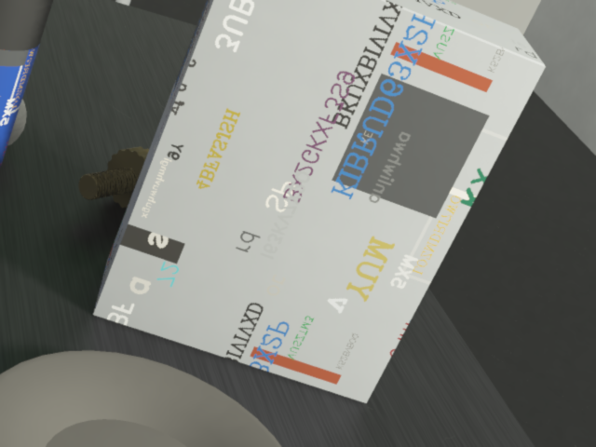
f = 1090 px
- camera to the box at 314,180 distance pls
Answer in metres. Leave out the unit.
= 0.535
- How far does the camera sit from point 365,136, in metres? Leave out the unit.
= 0.526
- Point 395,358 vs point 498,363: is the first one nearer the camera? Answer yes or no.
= Yes
